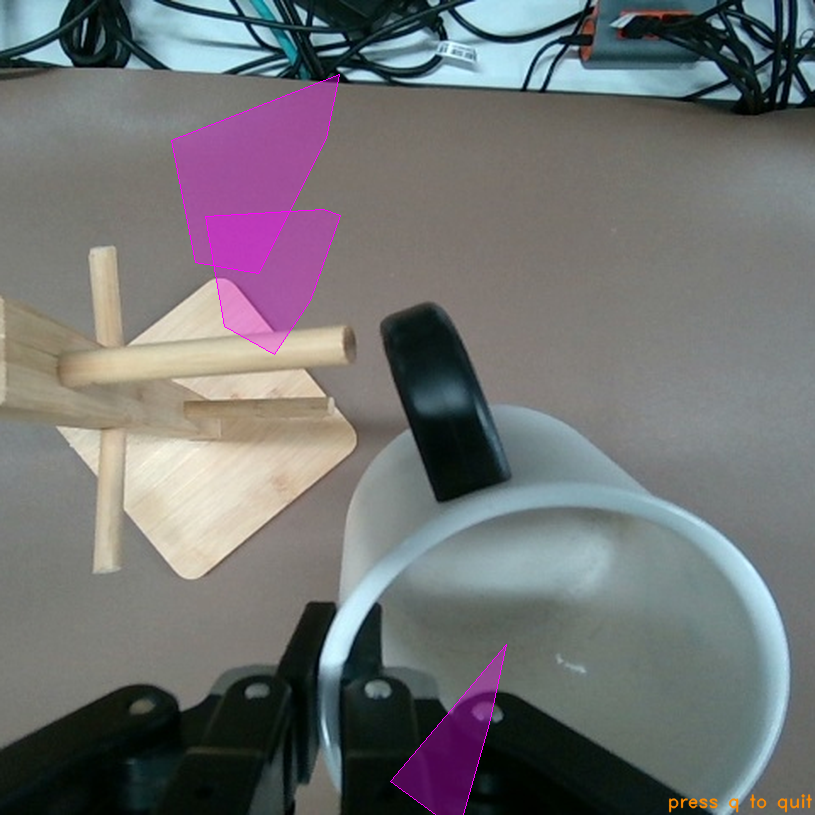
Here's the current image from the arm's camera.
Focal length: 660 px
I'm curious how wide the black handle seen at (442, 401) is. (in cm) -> 1.6 centimeters
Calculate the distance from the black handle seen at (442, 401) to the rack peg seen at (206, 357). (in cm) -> 6.4 centimeters
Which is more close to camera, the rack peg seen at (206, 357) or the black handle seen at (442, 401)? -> The black handle
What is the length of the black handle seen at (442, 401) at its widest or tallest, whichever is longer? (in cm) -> 4.0 centimeters
